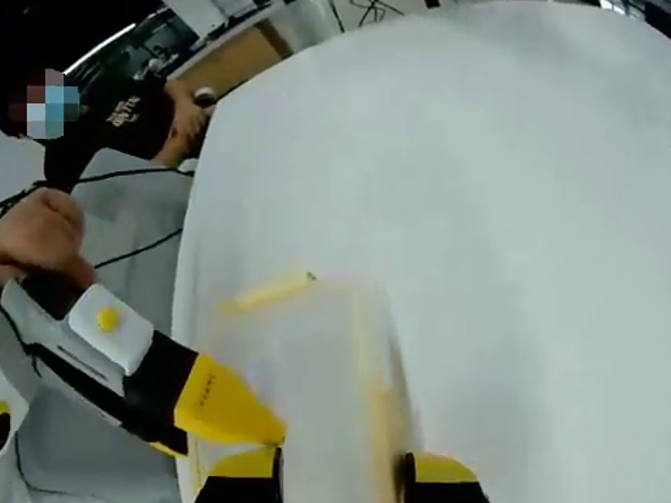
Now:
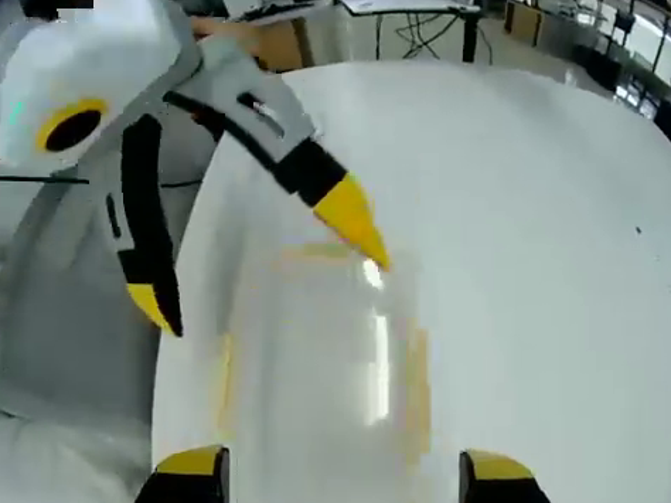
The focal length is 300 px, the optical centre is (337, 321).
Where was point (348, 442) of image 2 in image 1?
[345, 497]
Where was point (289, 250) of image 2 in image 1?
[263, 288]
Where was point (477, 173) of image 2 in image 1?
[463, 132]
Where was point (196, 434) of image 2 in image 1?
hidden
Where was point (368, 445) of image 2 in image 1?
[366, 500]
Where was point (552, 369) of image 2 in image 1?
[593, 381]
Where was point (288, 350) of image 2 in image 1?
[275, 403]
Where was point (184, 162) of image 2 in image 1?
[164, 211]
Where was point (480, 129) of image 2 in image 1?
[458, 77]
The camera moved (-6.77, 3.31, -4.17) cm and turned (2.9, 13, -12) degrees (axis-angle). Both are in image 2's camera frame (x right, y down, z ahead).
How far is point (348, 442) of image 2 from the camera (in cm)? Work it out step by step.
Same point in image 1: (345, 497)
Lens distortion: too large to triangulate
Depth ≈ 20.7 cm
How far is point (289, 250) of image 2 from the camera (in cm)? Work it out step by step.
Same point in image 1: (263, 288)
Lens distortion: small
With the camera's turn undone = (263, 288) rotated by (-2.9, -13, 12) degrees = (194, 278)
Disparity in x = 194 − 289 = -95 px
Pixels from centre = 194 − 337 = -143 px
Depth = (focal length × move right − pixels from centre × move ahead) / disparity = (300 × (-6.77) − (-143) × (-4.17)) / (-95) = (-2031 − 596.31) / (-95) = -2627.31 / (-95) = 27.7 cm
